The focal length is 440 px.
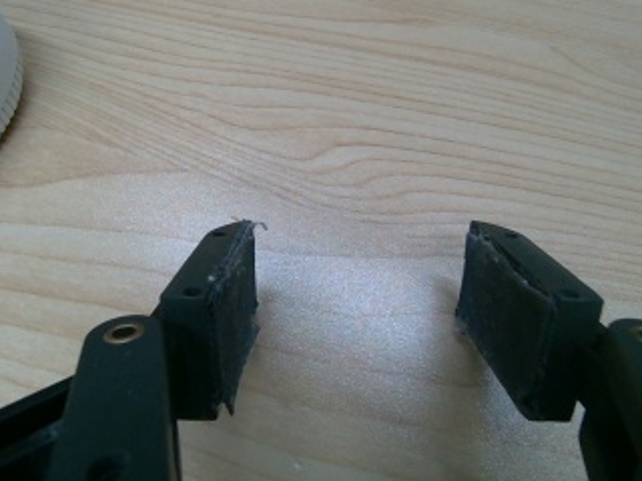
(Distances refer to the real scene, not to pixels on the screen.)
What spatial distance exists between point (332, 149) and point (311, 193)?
0.018 metres

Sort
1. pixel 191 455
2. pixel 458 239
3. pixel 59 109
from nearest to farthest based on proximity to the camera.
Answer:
pixel 191 455
pixel 458 239
pixel 59 109

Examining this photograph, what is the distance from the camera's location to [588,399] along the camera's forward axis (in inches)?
2.64

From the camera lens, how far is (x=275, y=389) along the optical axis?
9.9 centimetres

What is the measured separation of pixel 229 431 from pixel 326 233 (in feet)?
0.178

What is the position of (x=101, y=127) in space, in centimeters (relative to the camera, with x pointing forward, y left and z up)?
(13.9, 7.0, 3.6)

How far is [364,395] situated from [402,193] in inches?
2.26

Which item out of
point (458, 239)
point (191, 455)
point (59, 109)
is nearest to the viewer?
point (191, 455)

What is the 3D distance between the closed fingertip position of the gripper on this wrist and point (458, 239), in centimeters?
2.9

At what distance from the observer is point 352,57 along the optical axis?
0.509 ft

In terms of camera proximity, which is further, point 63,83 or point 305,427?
point 63,83

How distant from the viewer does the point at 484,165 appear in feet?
0.429

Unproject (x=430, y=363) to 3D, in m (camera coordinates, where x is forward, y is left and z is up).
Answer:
(0.102, -0.026, -0.029)

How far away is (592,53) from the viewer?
6.14 inches

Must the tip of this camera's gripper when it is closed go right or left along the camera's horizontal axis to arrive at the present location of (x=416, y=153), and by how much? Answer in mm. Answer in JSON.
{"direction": "right", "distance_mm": 19}

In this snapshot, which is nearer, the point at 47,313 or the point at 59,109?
the point at 47,313

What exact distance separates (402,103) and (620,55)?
0.085 metres

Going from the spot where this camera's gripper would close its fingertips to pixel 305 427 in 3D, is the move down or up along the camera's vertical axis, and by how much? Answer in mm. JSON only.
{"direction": "down", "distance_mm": 35}

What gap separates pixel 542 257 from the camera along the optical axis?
77 millimetres

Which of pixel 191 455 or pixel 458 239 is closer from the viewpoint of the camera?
pixel 191 455

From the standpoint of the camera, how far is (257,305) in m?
0.108

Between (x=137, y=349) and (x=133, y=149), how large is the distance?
0.095 meters

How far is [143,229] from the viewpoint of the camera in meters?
0.120

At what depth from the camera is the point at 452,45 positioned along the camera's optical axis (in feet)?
0.519

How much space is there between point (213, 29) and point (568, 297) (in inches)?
6.03

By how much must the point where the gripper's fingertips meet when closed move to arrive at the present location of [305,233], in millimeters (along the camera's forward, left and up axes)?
(7, 14, 8)

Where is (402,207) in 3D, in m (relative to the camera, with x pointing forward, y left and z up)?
(0.123, -0.023, 0.009)
